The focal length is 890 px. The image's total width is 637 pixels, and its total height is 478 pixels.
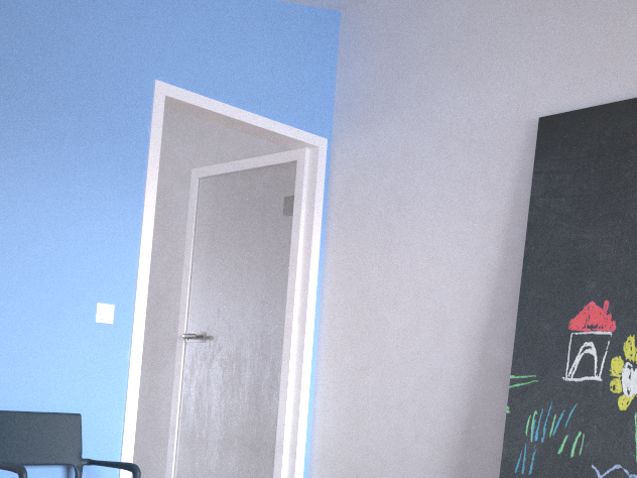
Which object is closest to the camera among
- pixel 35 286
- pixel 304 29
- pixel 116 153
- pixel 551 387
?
pixel 551 387

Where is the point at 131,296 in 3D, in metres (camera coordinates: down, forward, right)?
(0.25, 3.81, -0.79)

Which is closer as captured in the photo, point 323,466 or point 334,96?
point 323,466

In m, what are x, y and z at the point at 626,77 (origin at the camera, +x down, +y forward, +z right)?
(-0.62, 3.49, 1.19)

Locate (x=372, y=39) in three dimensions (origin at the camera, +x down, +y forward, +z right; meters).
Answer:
(-1.00, 4.60, 0.27)

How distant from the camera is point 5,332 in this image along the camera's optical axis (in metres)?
3.43

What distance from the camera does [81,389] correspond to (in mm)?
3617

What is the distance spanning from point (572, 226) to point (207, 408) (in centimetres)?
234

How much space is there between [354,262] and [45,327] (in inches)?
60.9

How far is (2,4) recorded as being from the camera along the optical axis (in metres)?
3.56

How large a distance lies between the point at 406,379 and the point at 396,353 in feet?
0.46

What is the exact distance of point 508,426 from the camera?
11.2ft

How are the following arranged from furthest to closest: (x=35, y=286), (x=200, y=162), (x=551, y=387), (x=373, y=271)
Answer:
1. (x=200, y=162)
2. (x=373, y=271)
3. (x=35, y=286)
4. (x=551, y=387)

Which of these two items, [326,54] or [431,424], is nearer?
[431,424]

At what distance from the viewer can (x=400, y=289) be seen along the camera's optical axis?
416 centimetres

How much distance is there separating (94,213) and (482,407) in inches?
71.1

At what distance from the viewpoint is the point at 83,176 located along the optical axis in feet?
12.2

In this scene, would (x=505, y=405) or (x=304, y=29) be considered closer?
(x=505, y=405)

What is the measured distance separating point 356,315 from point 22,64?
186 cm

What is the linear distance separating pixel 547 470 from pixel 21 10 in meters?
2.68

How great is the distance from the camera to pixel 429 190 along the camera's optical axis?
413 centimetres

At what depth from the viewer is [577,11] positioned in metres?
3.72

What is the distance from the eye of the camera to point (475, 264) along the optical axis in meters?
3.86
